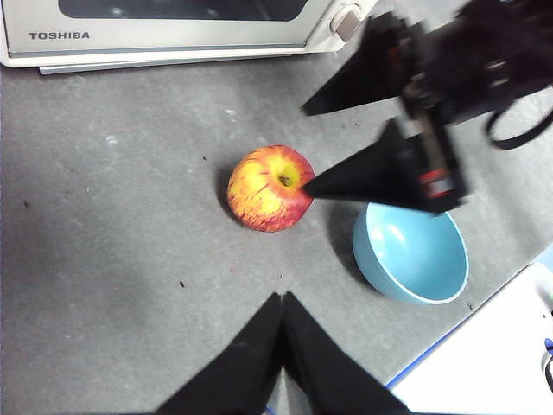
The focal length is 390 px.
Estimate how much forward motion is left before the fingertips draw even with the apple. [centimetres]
19.0
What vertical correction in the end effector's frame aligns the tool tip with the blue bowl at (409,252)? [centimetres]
12.2 down
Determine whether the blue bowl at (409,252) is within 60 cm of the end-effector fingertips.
Yep
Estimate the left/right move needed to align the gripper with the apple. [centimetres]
1.3 left
